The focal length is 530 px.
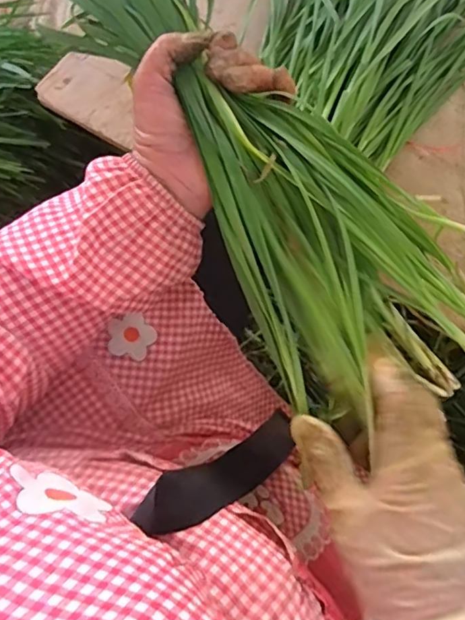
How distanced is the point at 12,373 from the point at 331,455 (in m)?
0.184

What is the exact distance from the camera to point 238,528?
11.87 inches

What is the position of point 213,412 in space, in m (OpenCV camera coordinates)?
(-0.013, 0.078, 0.448)

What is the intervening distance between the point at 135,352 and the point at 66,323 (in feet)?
0.282

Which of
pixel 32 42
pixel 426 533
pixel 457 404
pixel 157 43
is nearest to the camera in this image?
pixel 426 533

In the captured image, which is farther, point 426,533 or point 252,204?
point 252,204

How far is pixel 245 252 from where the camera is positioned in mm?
318

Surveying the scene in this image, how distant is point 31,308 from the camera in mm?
318

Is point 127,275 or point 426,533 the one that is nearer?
point 426,533

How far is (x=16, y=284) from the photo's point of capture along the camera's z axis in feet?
1.029

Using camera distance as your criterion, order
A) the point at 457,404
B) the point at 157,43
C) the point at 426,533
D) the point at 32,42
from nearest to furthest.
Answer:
1. the point at 426,533
2. the point at 157,43
3. the point at 457,404
4. the point at 32,42

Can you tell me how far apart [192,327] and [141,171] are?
139mm

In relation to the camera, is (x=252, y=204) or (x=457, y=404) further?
(x=457, y=404)

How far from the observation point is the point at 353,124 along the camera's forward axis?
0.448 meters

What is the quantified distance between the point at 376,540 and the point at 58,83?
0.497 metres

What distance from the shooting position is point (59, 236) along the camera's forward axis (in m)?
0.319

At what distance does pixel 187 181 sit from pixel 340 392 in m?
0.161

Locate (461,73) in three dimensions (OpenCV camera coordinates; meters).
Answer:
(0.232, -0.240, 0.488)

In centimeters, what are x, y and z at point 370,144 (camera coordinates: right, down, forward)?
(12.7, -15.3, 45.8)

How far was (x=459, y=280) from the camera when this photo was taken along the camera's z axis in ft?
1.239

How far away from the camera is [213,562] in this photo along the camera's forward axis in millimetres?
282

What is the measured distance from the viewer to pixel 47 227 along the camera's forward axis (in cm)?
32.3

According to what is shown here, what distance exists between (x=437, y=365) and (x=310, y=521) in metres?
0.139
